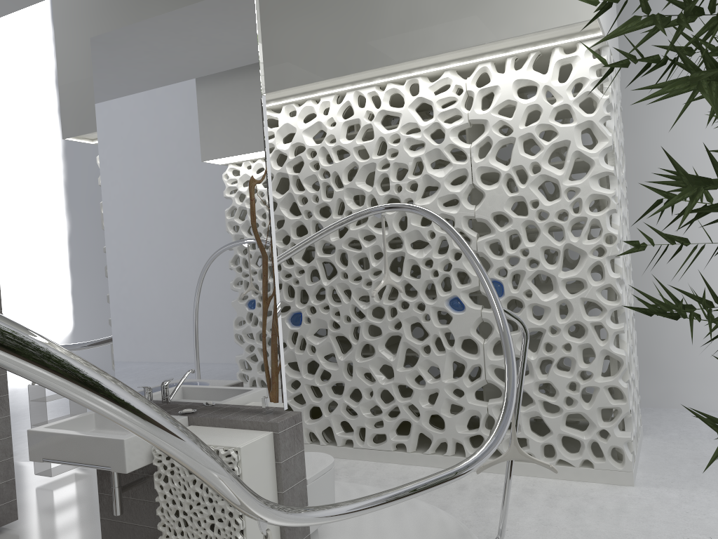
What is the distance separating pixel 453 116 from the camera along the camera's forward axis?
190 inches

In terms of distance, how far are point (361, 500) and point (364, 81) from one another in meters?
3.69

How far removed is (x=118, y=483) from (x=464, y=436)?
8.97 feet

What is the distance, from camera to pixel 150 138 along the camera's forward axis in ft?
10.5

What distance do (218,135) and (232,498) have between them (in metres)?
1.99

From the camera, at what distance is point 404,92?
4.96 metres

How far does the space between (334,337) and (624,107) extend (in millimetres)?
3772

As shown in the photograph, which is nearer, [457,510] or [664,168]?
[457,510]

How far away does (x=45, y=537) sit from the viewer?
377 centimetres

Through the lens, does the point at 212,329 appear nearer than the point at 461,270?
Yes

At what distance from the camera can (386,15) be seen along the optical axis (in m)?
4.57

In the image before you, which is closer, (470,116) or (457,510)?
(457,510)

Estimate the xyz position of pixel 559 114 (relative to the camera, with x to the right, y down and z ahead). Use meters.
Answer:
(1.67, -1.29, 5.17)

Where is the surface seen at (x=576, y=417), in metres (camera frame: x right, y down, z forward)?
(1.64, 1.12, 4.69)

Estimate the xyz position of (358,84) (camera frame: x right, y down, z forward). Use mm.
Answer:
(-3, -1513, 5092)

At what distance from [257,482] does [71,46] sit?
5.21 metres

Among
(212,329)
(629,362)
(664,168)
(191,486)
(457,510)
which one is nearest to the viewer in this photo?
(191,486)

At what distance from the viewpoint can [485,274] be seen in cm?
362

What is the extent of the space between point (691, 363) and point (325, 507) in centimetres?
530

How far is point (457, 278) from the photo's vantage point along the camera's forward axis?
487 centimetres

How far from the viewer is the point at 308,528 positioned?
2.93 m

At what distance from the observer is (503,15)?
13.7ft

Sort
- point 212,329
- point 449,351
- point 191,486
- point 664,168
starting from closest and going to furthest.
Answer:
point 191,486 < point 212,329 < point 449,351 < point 664,168
